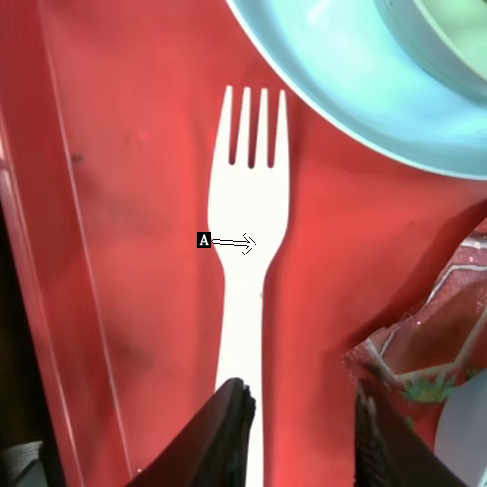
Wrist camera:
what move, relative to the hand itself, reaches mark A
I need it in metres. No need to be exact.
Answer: Head 0.02 metres to the left, 0.01 metres up and 0.06 metres forward.
